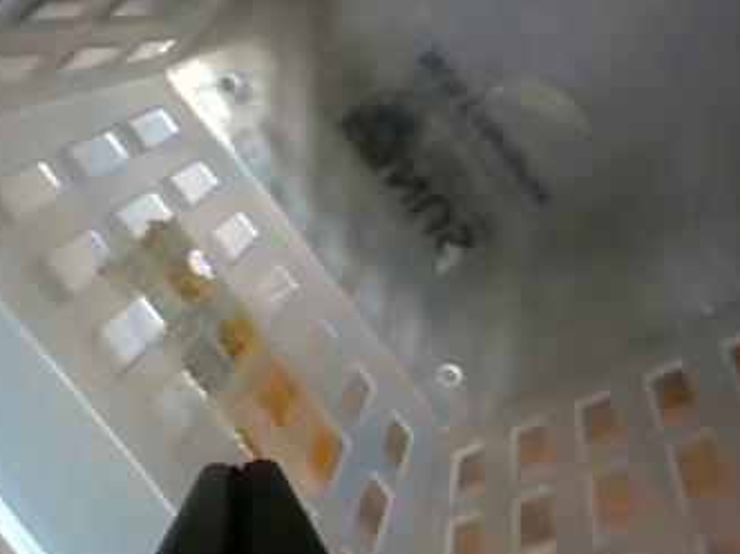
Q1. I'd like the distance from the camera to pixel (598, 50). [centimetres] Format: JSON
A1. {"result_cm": 13.7}

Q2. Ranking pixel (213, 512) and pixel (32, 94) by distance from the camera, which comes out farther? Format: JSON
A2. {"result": "pixel (32, 94)"}

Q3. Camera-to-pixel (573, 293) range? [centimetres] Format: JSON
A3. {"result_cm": 15.7}

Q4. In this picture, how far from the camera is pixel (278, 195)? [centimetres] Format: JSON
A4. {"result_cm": 16.1}

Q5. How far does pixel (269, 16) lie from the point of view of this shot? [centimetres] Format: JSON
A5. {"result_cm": 14.5}

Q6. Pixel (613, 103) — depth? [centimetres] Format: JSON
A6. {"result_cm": 14.0}

